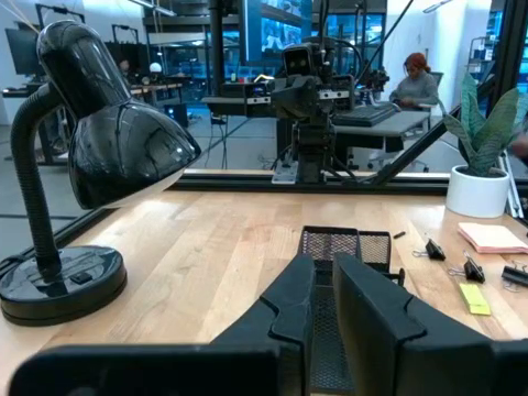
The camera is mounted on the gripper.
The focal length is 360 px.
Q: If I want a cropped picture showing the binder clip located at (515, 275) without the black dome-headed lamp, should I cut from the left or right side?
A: Left
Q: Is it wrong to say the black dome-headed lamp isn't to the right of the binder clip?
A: No
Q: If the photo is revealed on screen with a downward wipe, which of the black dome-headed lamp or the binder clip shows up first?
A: The black dome-headed lamp
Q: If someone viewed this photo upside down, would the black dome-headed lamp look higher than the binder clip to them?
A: No
